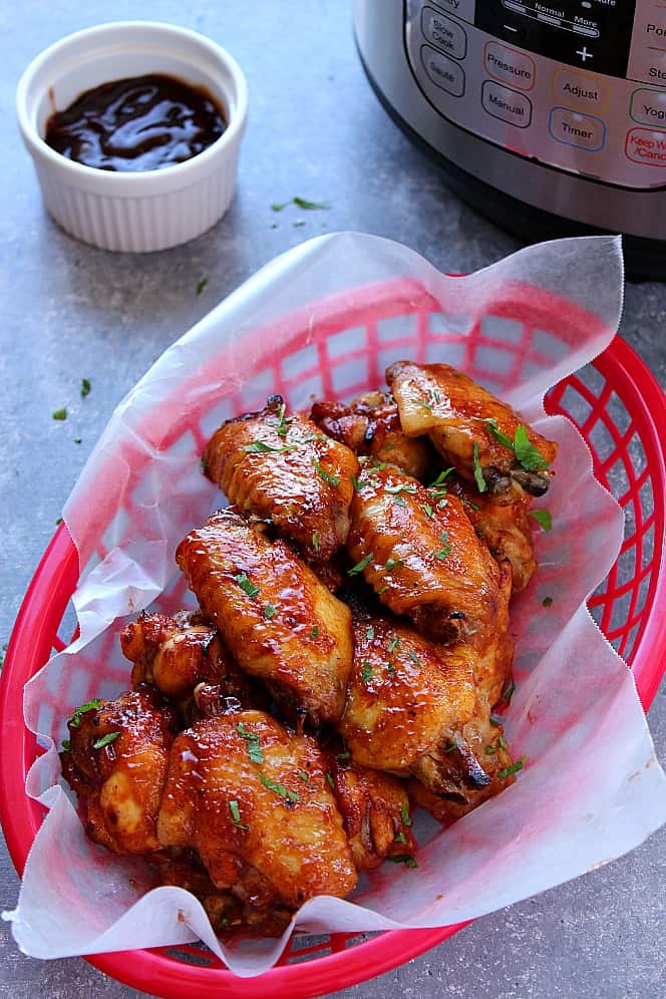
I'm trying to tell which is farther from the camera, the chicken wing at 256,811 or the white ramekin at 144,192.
the white ramekin
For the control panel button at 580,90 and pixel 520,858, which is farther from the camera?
the control panel button at 580,90
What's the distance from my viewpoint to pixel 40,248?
74cm
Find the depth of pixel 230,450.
58cm
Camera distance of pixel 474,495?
59cm
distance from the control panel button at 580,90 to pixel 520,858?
27cm
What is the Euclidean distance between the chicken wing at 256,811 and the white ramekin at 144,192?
30cm
